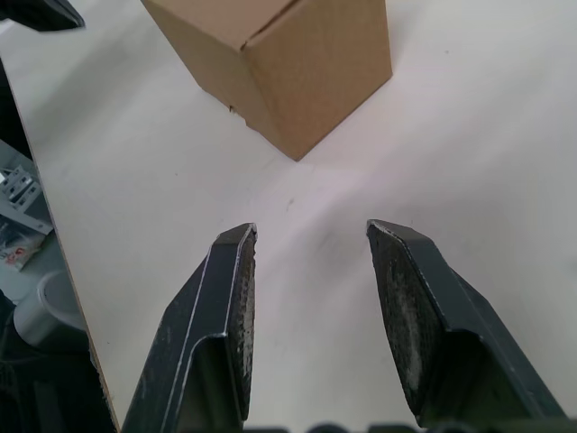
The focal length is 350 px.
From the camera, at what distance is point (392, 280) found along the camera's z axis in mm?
81

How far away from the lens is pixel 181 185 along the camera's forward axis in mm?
202

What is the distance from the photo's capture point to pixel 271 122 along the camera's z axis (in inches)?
6.25

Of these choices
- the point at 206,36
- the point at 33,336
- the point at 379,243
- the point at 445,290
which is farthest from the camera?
the point at 33,336

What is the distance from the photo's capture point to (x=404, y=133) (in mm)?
166

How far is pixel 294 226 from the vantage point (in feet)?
0.529

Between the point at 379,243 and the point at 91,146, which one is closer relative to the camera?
the point at 379,243

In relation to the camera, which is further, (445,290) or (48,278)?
(48,278)

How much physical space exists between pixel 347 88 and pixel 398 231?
0.109 meters

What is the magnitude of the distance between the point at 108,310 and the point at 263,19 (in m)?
0.156

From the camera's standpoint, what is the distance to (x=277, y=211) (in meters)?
0.169

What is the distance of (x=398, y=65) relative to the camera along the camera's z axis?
187mm

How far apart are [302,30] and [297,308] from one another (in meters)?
0.107

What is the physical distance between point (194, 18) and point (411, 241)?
0.131 metres

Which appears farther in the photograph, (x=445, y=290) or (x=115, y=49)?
(x=115, y=49)

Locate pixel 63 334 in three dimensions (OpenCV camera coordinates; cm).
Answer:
(-19.9, 10.7, 30.8)

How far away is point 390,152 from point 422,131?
18 millimetres

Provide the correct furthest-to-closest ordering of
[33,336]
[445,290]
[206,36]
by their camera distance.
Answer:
[33,336], [206,36], [445,290]

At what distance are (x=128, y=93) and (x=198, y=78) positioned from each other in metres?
0.091

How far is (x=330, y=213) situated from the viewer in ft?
0.519

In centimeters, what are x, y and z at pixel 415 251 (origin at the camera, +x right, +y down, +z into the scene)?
(2.6, 0.8, 7.2)

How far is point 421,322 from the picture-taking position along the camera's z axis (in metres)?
0.065

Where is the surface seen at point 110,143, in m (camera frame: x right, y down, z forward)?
(-0.126, -0.050, 0.249)
